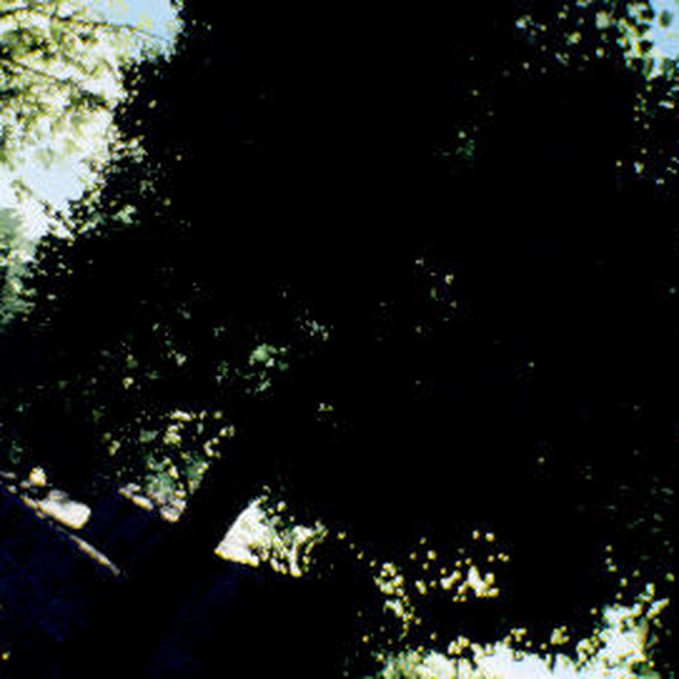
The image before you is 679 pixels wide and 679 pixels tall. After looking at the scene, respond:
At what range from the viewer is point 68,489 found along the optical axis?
251 feet

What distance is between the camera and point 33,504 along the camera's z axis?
40.5 metres

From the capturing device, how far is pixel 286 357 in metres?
32.2

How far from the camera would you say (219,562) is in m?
38.7

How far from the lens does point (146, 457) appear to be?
246ft

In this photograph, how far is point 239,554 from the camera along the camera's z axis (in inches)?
1545

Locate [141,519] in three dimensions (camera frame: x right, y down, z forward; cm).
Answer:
(-1078, 957, 4240)

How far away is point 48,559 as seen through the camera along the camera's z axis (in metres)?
43.1

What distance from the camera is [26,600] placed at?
38.5 meters

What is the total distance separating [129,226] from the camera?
33839 millimetres
